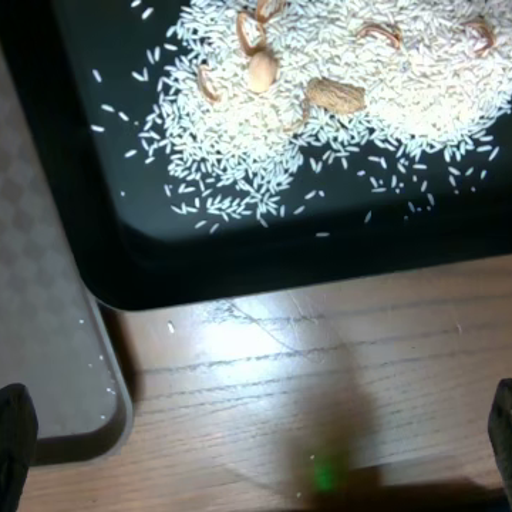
**gripper to the black tray at x=154, y=263: go left or go right?**
left

**Robot, how far forward along the tool axis is the black tray at x=154, y=263 from your fingertips in inches? Digits only.**
6

